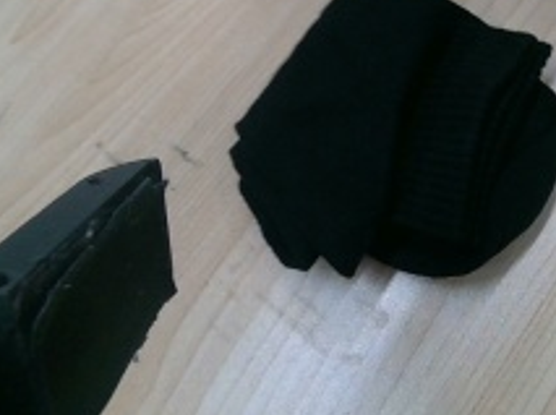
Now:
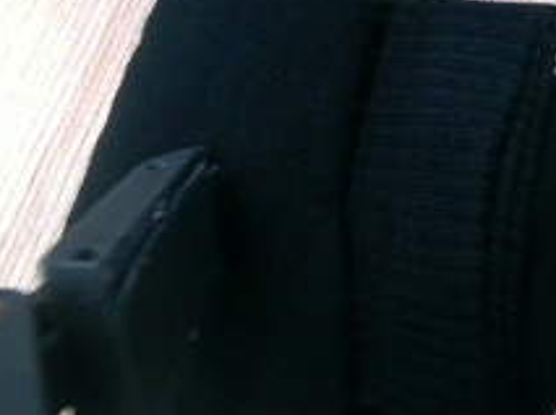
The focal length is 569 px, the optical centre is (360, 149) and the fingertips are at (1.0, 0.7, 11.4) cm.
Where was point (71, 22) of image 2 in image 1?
[268, 9]
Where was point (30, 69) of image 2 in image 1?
[237, 30]
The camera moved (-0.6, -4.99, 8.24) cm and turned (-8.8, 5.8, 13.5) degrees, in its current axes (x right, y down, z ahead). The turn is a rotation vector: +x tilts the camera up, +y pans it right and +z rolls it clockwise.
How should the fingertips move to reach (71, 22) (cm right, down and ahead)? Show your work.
Match in image 1: (268, 9)
Lens distortion: small
Without the rotation = (268, 9) rotated by (8.8, -5.8, -13.5) degrees = (158, -57)
Disparity in x = 158 − 71 = 87 px
Pixels from centre = 158 − 360 = -202 px
Depth = (focal length × move right − pixels from centre × move ahead) / disparity = (569 × (-0.6) − (-202) × 8.24) / 87 = (-341.4 − (-1664.48)) / 87 = 1323.08 / 87 = 15.2 cm
Right of the camera = (x − centre x) × depth / focal length = (71 − 360) × 15.2 / 569 = -7.7 cm
Down from the camera = (y − centre y) × depth / focal length = (22 − 149) × 15.2 / 569 = -3.4 cm
Offset = (right, down, depth) − fingertips = (-7.7, -3.4, 15.2) − (1.0, 0.7, 11.4) = (-8.7, -4.1, 3.8) cm
Between the fingers? no
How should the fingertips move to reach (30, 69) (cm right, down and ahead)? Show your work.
Match in image 1: (237, 30)
Lens distortion: small
Without the rotation = (237, 30) rotated by (8.8, -5.8, -13.5) degrees = (132, -27)
Disparity in x = 132 − 30 = 102 px
Pixels from centre = 132 − 360 = -228 px
Depth = (focal length × move right − pixels from centre × move ahead) / disparity = (569 × (-0.6) − (-228) × 8.24) / 102 = (-341.4 − (-1878.72)) / 102 = 1537.32 / 102 = 15.1 cm
Right of the camera = (x − centre x) × depth / focal length = (30 − 360) × 15.1 / 569 = -8.8 cm
Down from the camera = (y − centre y) × depth / focal length = (69 − 149) × 15.1 / 569 = -2.1 cm
Offset = (right, down, depth) − fingertips = (-8.8, -2.1, 15.1) − (1.0, 0.7, 11.4) = (-9.8, -2.8, 3.7) cm
Between the fingers? no
